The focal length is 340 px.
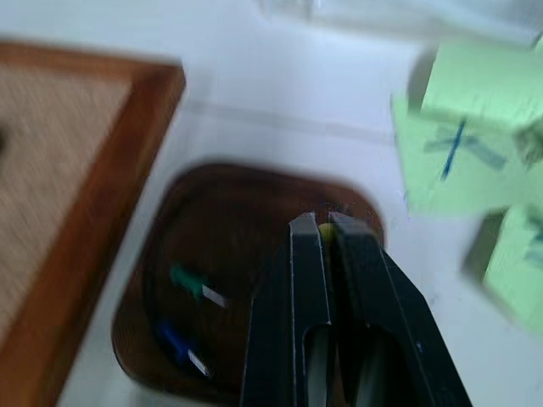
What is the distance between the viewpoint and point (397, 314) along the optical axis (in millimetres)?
61

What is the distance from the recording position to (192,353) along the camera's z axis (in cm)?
12.2

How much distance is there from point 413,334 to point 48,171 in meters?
0.16

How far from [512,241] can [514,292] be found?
23 millimetres

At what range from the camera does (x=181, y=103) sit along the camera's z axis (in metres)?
0.18

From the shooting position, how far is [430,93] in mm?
180

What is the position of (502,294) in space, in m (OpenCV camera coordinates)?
(0.098, 0.038, 0.137)

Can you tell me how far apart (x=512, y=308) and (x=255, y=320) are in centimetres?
12.9

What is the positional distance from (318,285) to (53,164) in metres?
0.14

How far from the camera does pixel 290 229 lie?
0.244 feet

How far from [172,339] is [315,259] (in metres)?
0.08

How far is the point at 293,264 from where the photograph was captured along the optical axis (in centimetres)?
6.7

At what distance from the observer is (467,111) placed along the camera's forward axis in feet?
0.59

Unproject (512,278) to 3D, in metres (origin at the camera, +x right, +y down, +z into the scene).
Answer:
(0.104, 0.032, 0.139)

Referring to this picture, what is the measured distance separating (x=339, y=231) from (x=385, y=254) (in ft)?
0.04

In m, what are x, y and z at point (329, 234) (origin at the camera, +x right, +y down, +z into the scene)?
(0.015, 0.007, 0.078)

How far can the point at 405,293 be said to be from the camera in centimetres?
6.5

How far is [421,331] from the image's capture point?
5.9 centimetres
